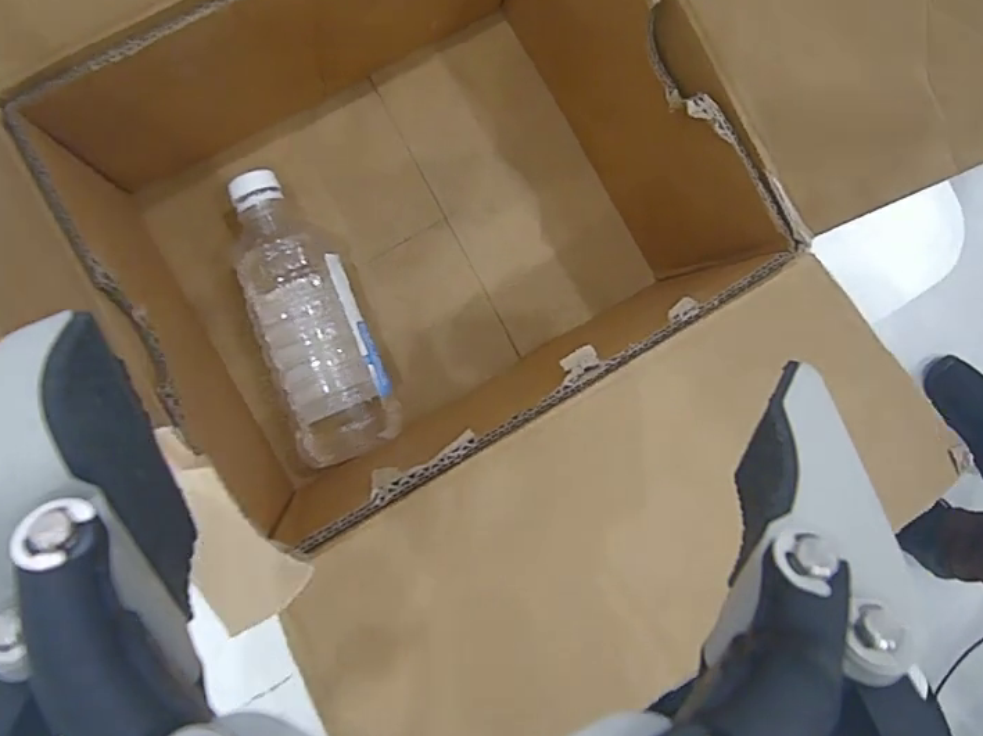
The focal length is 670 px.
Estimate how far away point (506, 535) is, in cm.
28.2
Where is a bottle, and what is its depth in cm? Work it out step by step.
Location: (319, 348)
Opposite edges: (256, 330), (354, 294)
Size in pixels = sqrt((354 - 256)**2 + (330 - 294)**2) = 104 px
Real size ~ 6.2 cm
Depth = focal length * real size / size in pixels = 670 * 6.2 / 104 = 39.9 cm
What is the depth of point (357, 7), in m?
0.363
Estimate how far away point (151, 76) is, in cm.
31.7
